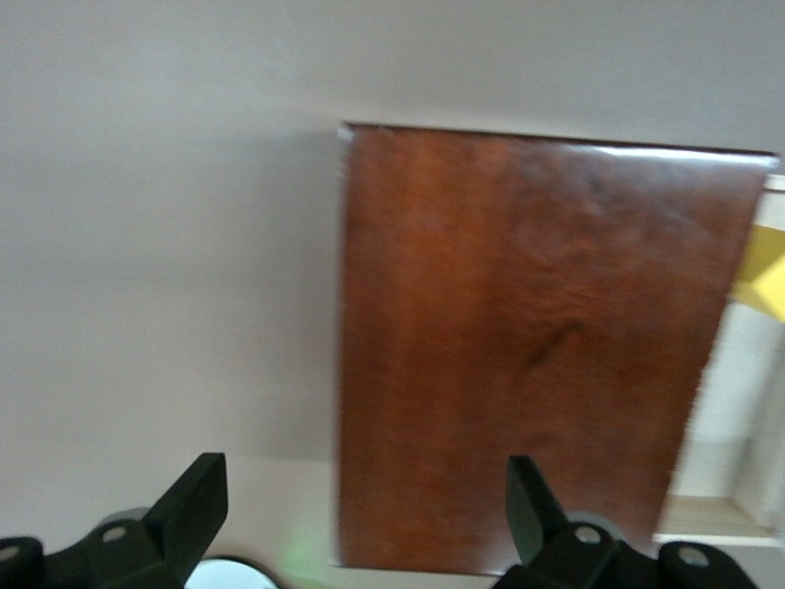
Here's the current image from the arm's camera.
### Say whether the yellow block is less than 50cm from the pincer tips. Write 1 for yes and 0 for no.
1

